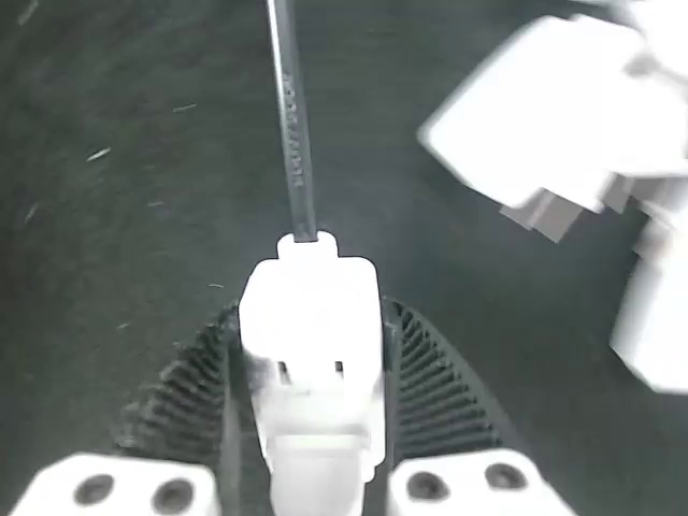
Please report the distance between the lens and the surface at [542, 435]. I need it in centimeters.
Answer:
21 cm.
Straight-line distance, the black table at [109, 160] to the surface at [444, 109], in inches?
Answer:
~4 in
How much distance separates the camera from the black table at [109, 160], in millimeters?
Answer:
166 mm from the camera.
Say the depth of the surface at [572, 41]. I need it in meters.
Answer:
About 0.14 m from the camera.
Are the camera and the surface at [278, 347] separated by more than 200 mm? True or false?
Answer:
False.
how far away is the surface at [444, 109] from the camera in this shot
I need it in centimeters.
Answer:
Estimated at 16 cm.
